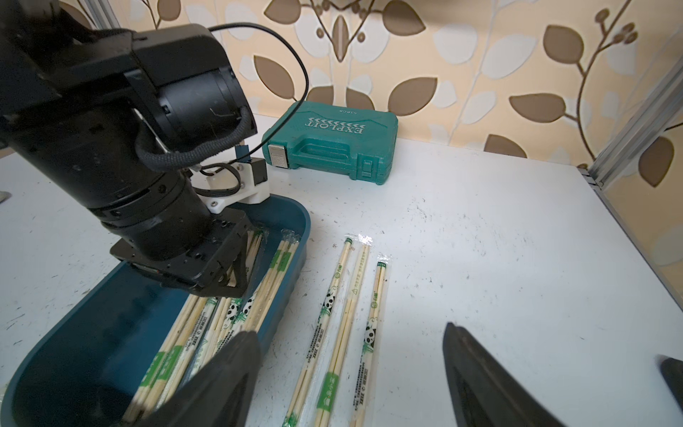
[request] The gripper should point straight at the smooth plastic tray at (77, 378). How far must it move in each in-plane direction?
[reply] The move is 23.7 cm left and 12.8 cm down.
[request] Is the green tool case at (340, 140) positioned to the left or right of the gripper in this frame?
[reply] Pretty sure it's left.
[request] How far ahead of the fingertips is the smooth plastic tray at (77, 378), measured along the gripper's pointing direction?
[reply] Approx. 6.1 cm.
[request] Quick check: fingertips to the green tool case at (340, 140), along the approach axis, how far?
[reply] 40.0 cm ahead.
